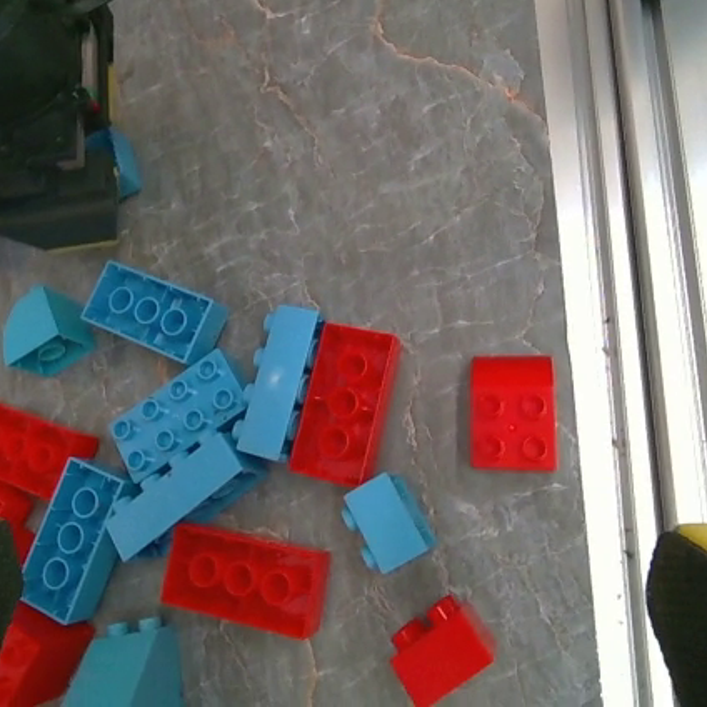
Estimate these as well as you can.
From the camera's view, which of the two is not the rightmost: the blue bricks at (150, 310) or the red bricks at (342, 402)? Answer: the blue bricks
To put the blue bricks at (150, 310) dead centre, is aiming the camera a bit more to the right the correct fix? Answer: no
